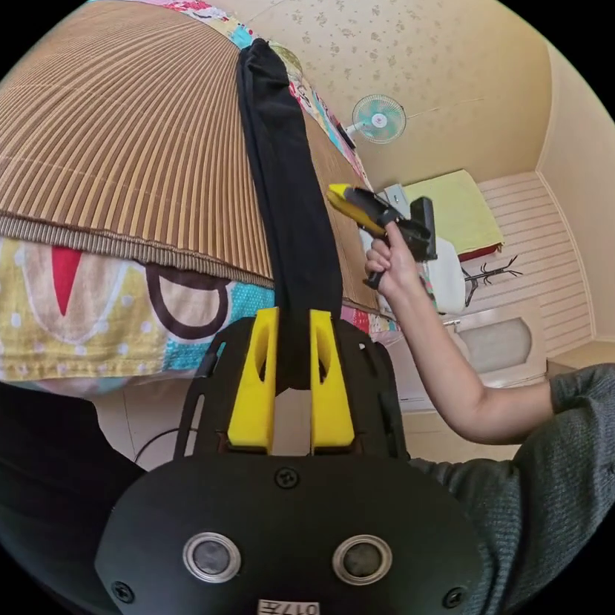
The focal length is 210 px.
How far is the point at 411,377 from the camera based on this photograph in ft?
7.966

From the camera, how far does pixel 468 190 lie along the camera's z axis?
5.922ft

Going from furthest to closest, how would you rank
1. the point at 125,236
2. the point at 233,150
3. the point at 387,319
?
the point at 387,319, the point at 233,150, the point at 125,236

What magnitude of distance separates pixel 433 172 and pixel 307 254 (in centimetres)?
272.4

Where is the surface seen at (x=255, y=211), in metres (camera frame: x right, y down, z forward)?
(-0.067, -0.126, 0.253)

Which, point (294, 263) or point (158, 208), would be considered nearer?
point (158, 208)

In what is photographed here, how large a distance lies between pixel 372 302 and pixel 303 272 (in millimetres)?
379

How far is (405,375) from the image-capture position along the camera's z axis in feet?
8.119

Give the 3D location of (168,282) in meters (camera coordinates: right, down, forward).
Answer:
(-0.108, -0.021, 0.142)

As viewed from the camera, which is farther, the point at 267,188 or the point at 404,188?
the point at 404,188

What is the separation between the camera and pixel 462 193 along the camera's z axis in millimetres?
1847

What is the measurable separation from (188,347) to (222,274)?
73mm

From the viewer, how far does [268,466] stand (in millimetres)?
47

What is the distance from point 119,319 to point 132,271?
1.42 inches

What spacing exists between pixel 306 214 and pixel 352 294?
20.4 cm

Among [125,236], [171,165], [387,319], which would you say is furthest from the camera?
[387,319]

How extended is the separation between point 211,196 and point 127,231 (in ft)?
0.340

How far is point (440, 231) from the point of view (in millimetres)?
2003

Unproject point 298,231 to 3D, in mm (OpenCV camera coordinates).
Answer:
(-13, -120, 318)

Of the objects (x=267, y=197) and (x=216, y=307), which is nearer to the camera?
(x=216, y=307)

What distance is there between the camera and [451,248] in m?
0.919

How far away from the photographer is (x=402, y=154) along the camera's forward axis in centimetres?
173.3

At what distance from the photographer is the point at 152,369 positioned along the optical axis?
5.66 inches
